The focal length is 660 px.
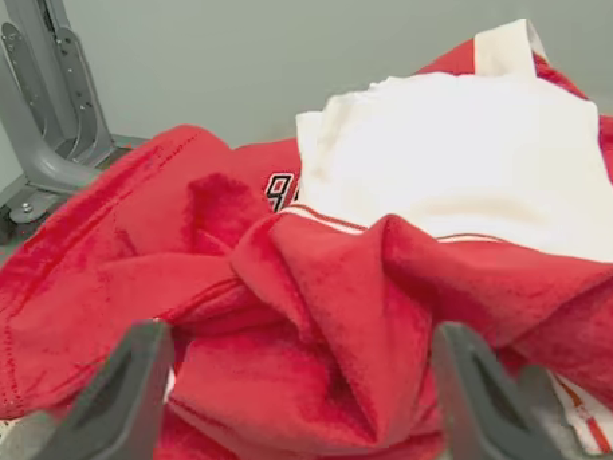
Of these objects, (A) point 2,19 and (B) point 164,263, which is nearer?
(B) point 164,263

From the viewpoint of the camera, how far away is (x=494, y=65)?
0.34 metres

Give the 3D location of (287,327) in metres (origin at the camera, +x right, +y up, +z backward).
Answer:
(-0.006, -0.033, -0.218)

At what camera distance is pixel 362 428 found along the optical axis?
0.580 ft

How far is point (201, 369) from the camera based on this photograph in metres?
0.22

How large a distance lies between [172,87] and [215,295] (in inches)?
29.58

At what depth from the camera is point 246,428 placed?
7.53 inches

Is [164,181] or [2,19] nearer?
[164,181]

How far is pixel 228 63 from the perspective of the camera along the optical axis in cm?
87.5

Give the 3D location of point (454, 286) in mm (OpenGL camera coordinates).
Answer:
(44, -17, -196)

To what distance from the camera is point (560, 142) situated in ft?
0.94

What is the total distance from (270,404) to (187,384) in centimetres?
3.7

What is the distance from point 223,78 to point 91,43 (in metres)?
0.20

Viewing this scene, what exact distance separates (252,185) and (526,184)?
110mm

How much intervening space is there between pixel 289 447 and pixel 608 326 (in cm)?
10.7

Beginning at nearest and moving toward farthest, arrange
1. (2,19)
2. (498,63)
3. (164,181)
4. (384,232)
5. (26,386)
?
(384,232) < (26,386) < (164,181) < (498,63) < (2,19)

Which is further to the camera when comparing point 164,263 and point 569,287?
point 164,263

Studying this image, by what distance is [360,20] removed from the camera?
0.78 metres

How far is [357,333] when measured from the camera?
181 mm

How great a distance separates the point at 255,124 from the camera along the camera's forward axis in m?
0.92

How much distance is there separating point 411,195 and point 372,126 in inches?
1.51

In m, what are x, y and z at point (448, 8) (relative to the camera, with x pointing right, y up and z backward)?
(0.151, 0.233, -0.734)

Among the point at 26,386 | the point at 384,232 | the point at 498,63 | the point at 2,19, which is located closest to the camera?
the point at 384,232
